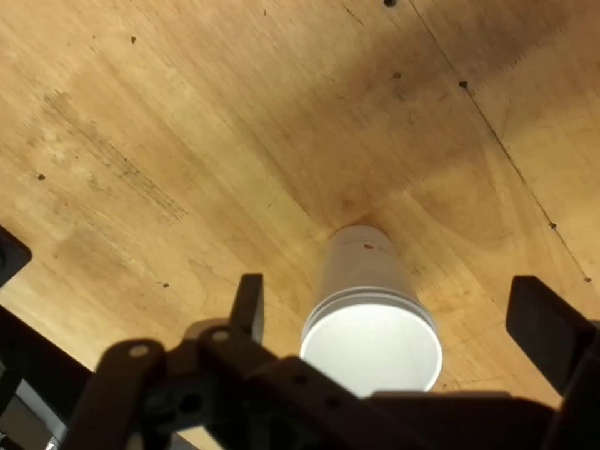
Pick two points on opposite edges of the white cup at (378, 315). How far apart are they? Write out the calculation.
Physical size ≈ 7.5 cm
Edge pixels: (317, 297), (435, 333)
Size in pixels = sqrt((435 - 317)^2 + (333 - 297)^2) = 123 px
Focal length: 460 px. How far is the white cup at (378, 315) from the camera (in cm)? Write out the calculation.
Distance from the camera = focal length * physical size / size in pixels = 460 * 7.5 / 123 = 28.0 cm
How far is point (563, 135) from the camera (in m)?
0.338
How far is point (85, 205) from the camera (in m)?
0.392
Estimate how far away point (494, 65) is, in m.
0.316
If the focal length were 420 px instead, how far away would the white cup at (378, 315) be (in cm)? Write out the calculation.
Distance from the camera = focal length * physical size / size in pixels = 420 * 7.5 / 123 = 25.6 cm
